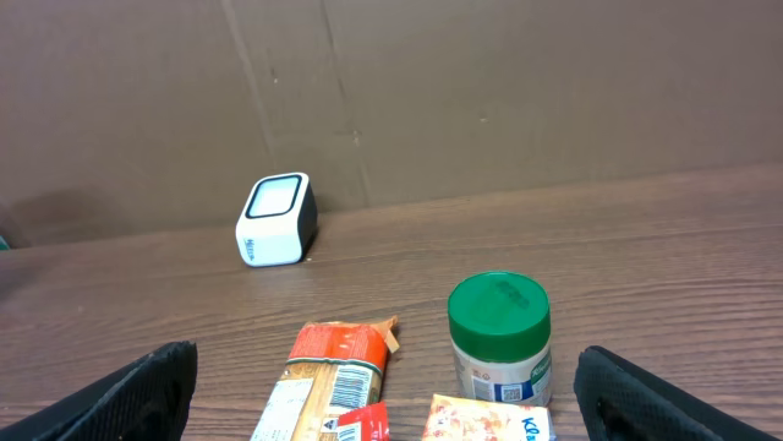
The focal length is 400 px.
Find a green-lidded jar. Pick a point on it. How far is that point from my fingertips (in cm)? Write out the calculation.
Where the fingertips would meet: at (387, 364), depth ≈ 9.5 cm
Green-lidded jar: at (498, 300), depth ≈ 26.2 cm
Ahead = object depth - fingertip depth = 26.2 - 9.5 = 16.7 cm
Right of the fingertips ≈ 7.3 cm
Down from the fingertips ≈ 1.9 cm
Total distance = √(ahead² + right² + down²) = √(16.7² + 7.3² + 1.9²) = 18.3 cm
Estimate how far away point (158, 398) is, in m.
0.080
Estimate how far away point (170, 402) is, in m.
0.085
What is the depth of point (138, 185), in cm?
72.6
